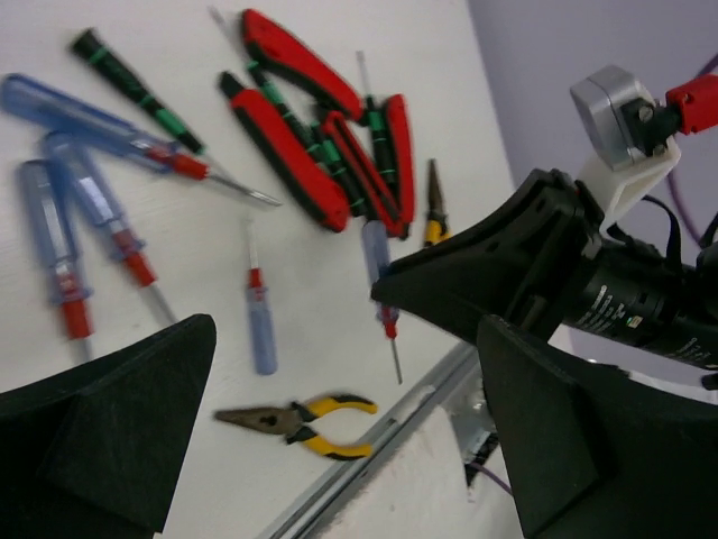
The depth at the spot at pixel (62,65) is 26.6 cm.
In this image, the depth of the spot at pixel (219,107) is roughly 34.0 cm.
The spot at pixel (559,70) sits 65.1 cm from the camera.
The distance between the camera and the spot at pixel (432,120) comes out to 55.6 cm.
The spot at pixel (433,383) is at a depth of 50.8 cm.
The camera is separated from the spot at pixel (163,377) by 11.3 cm.
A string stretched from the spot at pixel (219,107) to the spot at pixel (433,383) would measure 36.3 cm.
